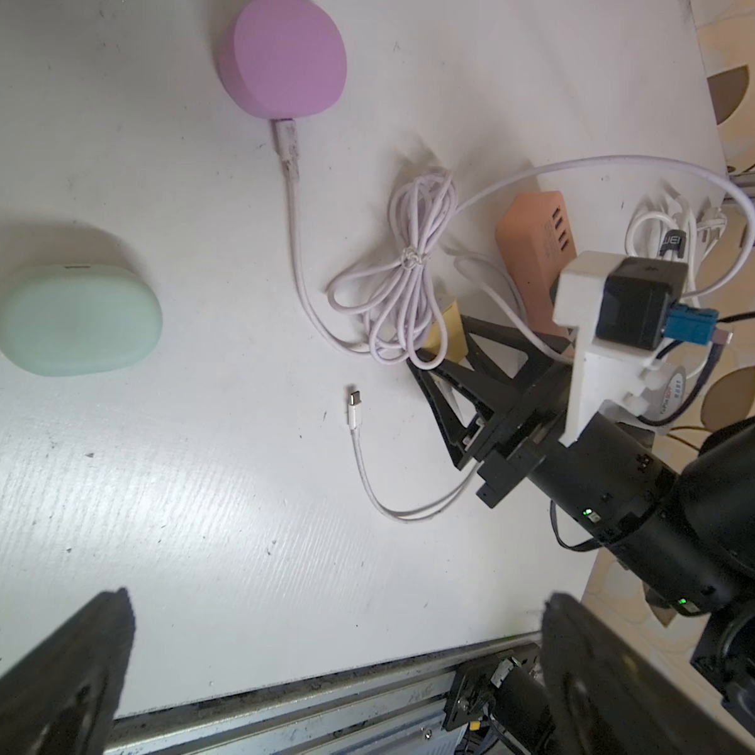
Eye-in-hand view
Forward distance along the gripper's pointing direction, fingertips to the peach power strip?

26.7 cm.

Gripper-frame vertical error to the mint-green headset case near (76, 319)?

Up 3.4 cm.

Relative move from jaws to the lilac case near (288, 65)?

Left 2.1 cm, up 11.9 cm and forward 16.3 cm.

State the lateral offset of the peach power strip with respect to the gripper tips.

Right 14.9 cm.

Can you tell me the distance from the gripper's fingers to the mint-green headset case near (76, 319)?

13.5 cm.

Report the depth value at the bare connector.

28.4 cm.

